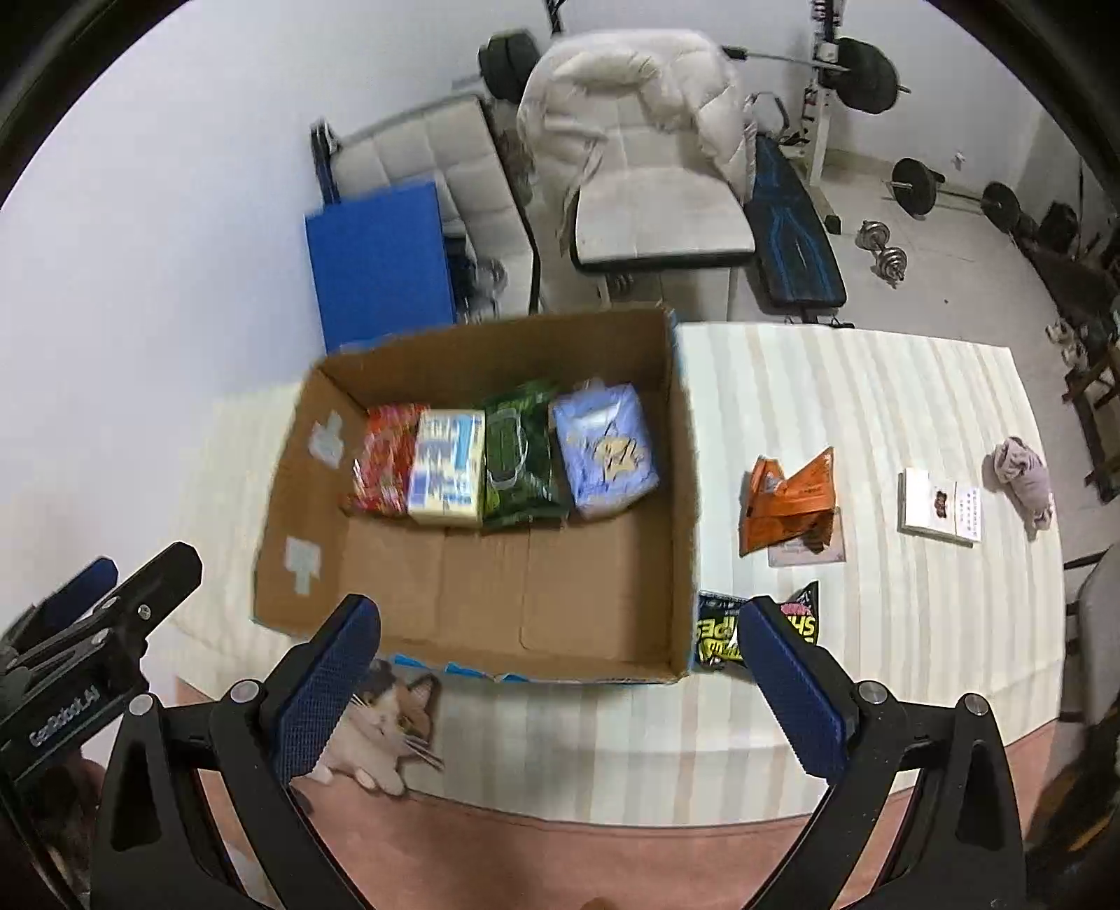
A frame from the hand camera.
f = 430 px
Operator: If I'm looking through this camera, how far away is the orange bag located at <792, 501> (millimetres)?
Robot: 296
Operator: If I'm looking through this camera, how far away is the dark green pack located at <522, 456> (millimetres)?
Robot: 336
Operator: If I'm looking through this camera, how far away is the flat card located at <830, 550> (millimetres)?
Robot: 311
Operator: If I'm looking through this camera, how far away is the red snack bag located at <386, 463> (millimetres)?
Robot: 374
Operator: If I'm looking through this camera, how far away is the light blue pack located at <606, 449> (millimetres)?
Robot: 332
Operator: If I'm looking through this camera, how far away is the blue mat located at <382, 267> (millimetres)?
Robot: 750
